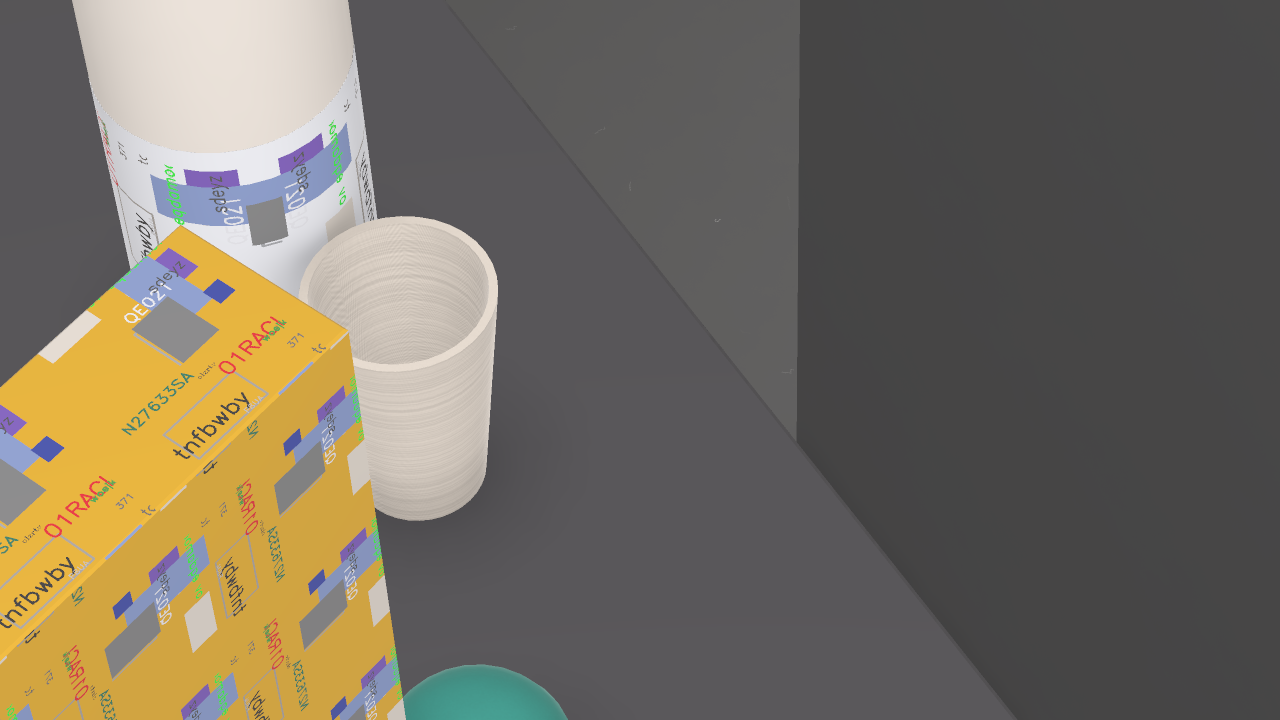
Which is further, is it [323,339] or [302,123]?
[302,123]

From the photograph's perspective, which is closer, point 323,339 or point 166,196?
point 323,339

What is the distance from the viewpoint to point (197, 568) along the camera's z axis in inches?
37.48

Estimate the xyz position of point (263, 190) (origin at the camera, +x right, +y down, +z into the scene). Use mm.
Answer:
(-124, -56, 1205)

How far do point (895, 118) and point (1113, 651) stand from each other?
12.60 inches

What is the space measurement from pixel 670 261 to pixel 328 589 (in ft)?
4.712

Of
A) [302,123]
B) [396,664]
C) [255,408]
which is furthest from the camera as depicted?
[302,123]

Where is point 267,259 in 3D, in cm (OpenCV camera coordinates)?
(-12.5, -3.4, 123.2)

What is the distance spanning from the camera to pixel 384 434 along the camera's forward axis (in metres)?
1.237

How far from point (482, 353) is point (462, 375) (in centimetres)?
1.0

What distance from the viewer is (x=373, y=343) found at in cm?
127.6

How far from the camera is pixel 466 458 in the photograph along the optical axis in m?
1.264

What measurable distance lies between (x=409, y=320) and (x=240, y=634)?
11.77 inches

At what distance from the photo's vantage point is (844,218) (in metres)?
2.092

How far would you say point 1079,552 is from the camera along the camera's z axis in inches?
78.82

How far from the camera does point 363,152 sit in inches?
48.97

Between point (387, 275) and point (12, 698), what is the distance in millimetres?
373

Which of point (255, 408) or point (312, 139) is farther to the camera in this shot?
point (312, 139)

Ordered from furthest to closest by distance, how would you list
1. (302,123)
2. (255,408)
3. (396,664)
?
(302,123), (396,664), (255,408)

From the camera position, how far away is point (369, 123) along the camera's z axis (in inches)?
55.11

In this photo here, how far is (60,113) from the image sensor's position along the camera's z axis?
4.618 feet

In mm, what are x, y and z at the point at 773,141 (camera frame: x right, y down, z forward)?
(91, -149, 2508)

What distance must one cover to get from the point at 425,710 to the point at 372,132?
309 mm
